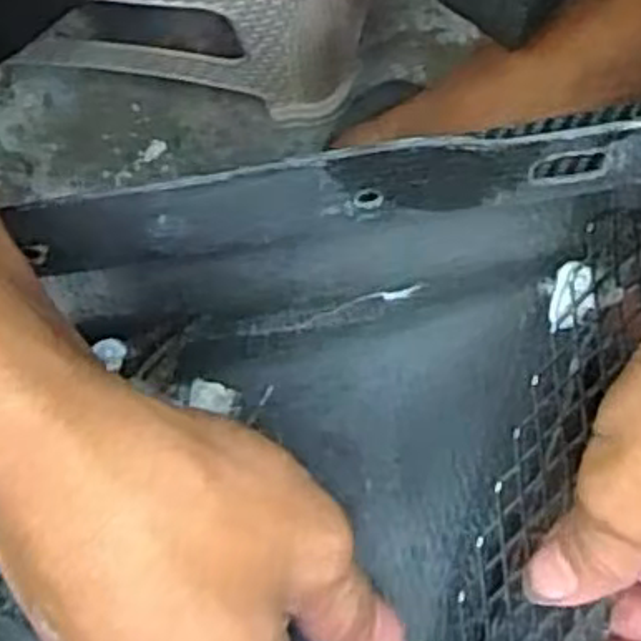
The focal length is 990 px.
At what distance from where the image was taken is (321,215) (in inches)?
11.14

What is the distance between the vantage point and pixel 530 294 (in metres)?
0.314

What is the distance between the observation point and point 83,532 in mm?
219

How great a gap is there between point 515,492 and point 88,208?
0.151 meters

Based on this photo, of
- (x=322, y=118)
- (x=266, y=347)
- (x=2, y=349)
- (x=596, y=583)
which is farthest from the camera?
(x=322, y=118)

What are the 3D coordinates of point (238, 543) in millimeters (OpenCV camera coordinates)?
(-19, 49, 229)

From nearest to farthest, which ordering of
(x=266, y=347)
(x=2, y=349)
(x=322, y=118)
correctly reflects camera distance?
(x=2, y=349), (x=266, y=347), (x=322, y=118)

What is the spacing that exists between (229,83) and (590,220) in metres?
0.325

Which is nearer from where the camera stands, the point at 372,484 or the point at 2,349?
the point at 2,349

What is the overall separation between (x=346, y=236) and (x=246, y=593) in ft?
0.417

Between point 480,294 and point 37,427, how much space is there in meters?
0.153

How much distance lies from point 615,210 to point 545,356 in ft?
0.167

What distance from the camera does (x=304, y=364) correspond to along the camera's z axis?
30.8cm

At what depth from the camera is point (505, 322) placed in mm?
315

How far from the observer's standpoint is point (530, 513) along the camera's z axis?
0.305 m

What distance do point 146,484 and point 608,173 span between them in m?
0.147

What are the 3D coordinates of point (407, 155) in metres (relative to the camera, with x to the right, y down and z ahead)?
(0.023, -0.044, 0.260)

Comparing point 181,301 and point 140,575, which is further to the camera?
point 181,301

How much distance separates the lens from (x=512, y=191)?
275 millimetres

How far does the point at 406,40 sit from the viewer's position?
2.051ft

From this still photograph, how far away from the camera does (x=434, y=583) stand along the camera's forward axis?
1.046 ft

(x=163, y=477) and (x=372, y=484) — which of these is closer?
(x=163, y=477)

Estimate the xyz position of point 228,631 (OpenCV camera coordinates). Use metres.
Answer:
(-0.020, 0.067, 0.224)
